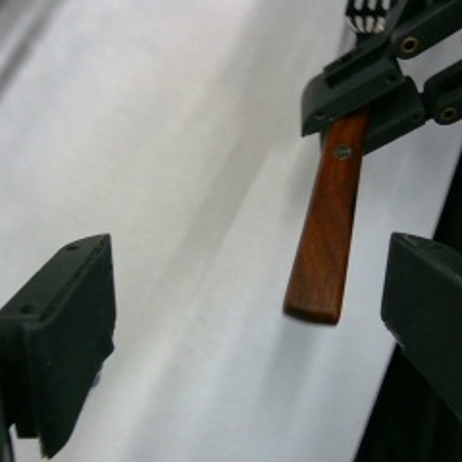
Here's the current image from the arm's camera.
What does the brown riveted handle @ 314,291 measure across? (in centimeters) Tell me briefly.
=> The true width of the brown riveted handle @ 314,291 is 1.4 cm.
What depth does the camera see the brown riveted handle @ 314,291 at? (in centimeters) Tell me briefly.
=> The brown riveted handle @ 314,291 is at a depth of 12.5 cm.
